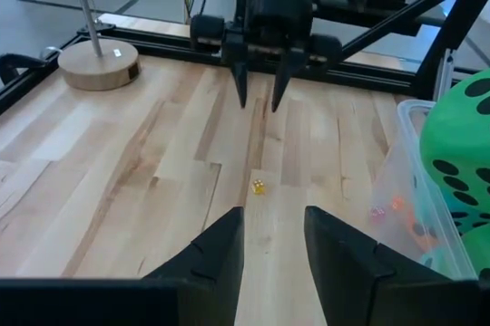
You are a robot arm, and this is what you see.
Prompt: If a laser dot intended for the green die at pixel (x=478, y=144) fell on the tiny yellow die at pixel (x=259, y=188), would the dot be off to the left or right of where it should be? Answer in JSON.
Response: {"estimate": "left"}

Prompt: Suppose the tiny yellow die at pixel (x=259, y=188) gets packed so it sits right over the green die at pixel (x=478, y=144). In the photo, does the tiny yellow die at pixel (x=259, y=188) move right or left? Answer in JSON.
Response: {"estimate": "right"}

